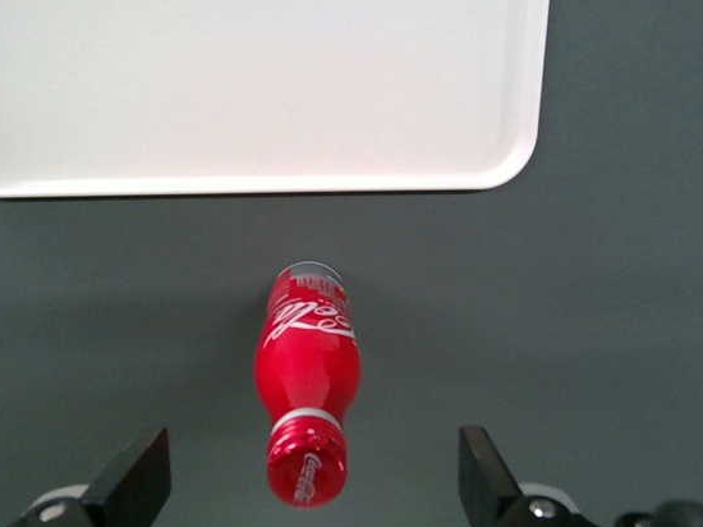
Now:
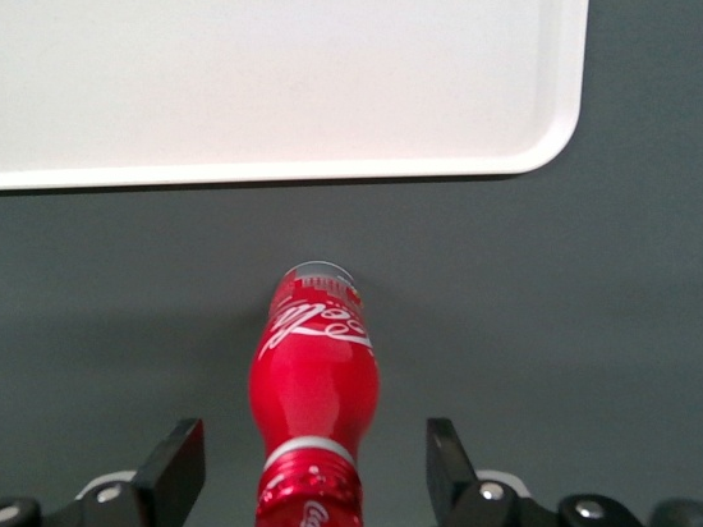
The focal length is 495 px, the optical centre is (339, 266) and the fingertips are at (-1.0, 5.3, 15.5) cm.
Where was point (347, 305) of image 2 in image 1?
[335, 302]
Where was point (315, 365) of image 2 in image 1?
[309, 353]
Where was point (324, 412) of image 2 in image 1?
[317, 389]
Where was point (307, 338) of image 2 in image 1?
[303, 331]
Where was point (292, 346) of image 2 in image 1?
[290, 337]
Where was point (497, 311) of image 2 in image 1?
[469, 305]
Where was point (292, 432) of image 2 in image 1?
[292, 404]
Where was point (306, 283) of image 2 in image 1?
[300, 282]
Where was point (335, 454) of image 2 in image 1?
[326, 421]
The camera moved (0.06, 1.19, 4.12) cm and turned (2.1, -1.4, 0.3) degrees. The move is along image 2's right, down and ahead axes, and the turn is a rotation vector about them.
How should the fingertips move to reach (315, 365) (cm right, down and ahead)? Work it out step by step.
In image 1: (309, 353)
Lens distortion: small
Without the rotation = (309, 353) rotated by (-2.1, 1.4, -0.3) degrees = (321, 372)
Shift in y = 372 - 365 = 7 px, too small to triangulate
Depth by eye ≈ 16.5 cm
Right of the camera = (x - centre x) · depth / focal length = (315 - 339) · 16.5 / 495 = -0.8 cm
Down from the camera = (y - centre y) · depth / focal length = (365 - 266) · 16.5 / 495 = 3.3 cm
From the fingertips = (right, down, depth) - fingertips = (-0.8, 3.3, 16.5) - (-1.0, 5.3, 15.5) = (0.2, -2.0, 1.0) cm
Between the fingers? no
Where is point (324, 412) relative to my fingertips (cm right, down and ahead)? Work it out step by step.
In image 1: (317, 389)
Lens distortion: small
Without the rotation = (317, 389) rotated by (-2.1, 1.4, -0.3) degrees = (330, 408)
Shift in x = 330 - 324 = 6 px, too small to triangulate
Depth by eye ≈ 15.4 cm
Right of the camera = (x - centre x) · depth / focal length = (324 - 339) · 15.4 / 495 = -0.5 cm
Down from the camera = (y - centre y) · depth / focal length = (412 - 266) · 15.4 / 495 = 4.5 cm
From the fingertips = (right, down, depth) - fingertips = (-0.5, 4.5, 15.4) - (-1.0, 5.3, 15.5) = (0.5, -0.8, -0.1) cm
Between the fingers? yes
